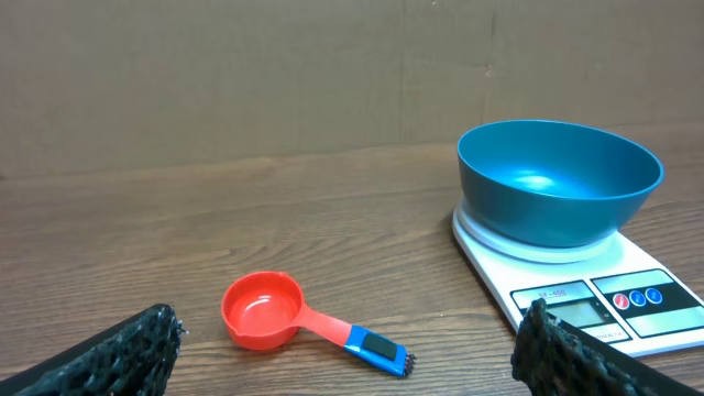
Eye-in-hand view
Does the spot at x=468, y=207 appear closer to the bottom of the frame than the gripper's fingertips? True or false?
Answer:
false
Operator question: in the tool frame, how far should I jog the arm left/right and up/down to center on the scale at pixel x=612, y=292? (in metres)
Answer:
0.211 metres to the right, then 0.123 metres down
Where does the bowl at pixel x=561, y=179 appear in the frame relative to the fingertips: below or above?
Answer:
above
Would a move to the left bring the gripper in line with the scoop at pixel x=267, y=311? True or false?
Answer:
true
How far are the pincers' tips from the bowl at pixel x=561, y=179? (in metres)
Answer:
approximately 0.377 metres
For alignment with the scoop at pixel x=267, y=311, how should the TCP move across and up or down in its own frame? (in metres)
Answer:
0.071 metres to the left, then 0.144 metres down
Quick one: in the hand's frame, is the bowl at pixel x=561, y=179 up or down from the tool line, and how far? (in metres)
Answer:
0.081 metres down
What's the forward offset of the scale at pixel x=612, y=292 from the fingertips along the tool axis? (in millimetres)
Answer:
approximately 156 millimetres
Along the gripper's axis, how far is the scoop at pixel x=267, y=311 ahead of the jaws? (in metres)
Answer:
approximately 0.156 metres
